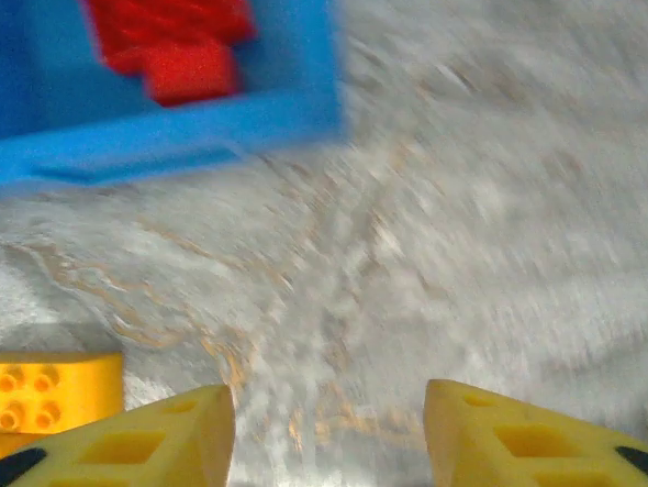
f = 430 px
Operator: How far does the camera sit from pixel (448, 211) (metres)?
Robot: 0.198 m.
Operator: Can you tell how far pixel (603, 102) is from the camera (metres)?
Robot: 0.193 m.
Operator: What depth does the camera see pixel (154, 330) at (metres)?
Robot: 0.206 m.
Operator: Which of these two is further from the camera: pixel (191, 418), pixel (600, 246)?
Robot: Pixel (600, 246).
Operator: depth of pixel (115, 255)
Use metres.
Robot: 0.206 m.
